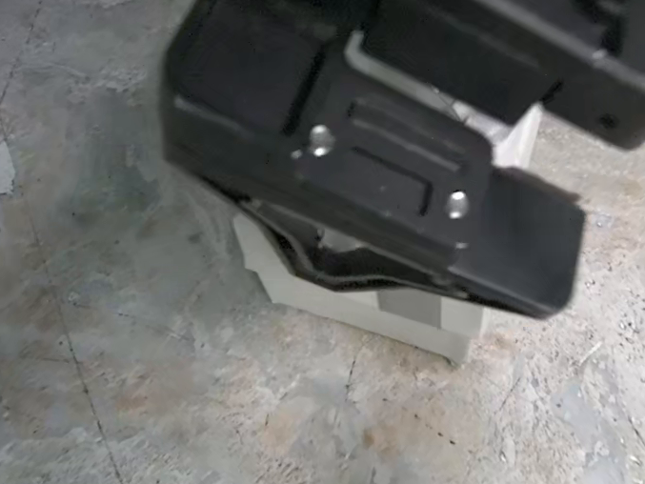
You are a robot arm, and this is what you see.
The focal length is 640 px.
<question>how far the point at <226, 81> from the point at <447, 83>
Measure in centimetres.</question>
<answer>Around 2.9 cm.</answer>
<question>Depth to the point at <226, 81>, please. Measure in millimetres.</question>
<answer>Around 85 mm.</answer>
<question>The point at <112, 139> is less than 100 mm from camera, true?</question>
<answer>No.</answer>
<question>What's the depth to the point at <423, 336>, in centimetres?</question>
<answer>Around 21.6 cm.</answer>
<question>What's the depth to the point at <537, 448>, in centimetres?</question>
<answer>Around 20.7 cm.</answer>
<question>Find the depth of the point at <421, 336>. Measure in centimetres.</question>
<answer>Around 21.7 cm.</answer>
